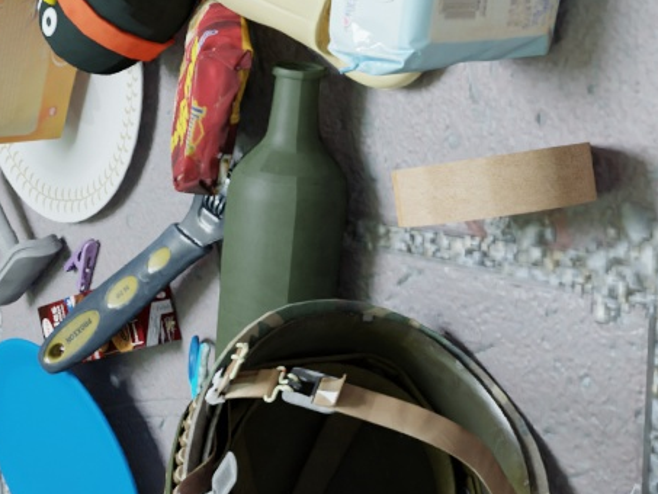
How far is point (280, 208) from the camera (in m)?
0.754
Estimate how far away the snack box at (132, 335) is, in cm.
100.4
